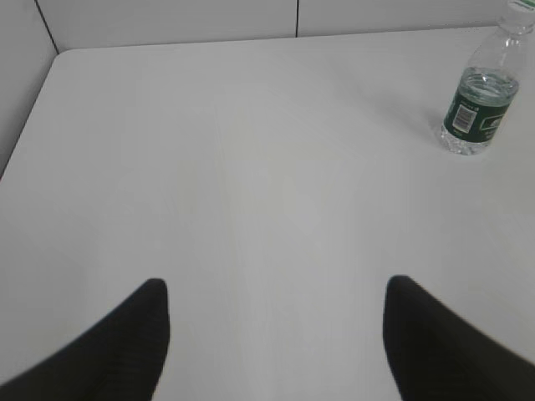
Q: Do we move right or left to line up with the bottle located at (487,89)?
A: Right.
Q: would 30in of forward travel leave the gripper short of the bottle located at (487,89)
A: No.
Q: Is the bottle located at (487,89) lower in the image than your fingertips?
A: No.
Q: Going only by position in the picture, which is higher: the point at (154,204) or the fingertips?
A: The point at (154,204).
